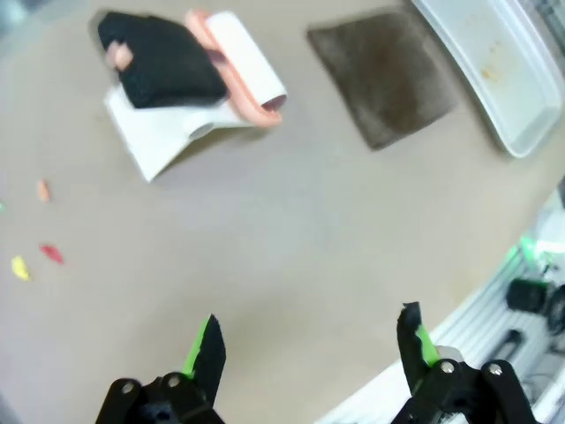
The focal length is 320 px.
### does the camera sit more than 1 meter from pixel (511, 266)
No.

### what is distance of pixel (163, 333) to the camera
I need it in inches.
11.7 inches from the camera.

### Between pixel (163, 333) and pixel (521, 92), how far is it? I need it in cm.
About 66.6 centimeters.

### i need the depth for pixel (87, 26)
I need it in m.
Maybe 0.285 meters.

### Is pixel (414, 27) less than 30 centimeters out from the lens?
No.

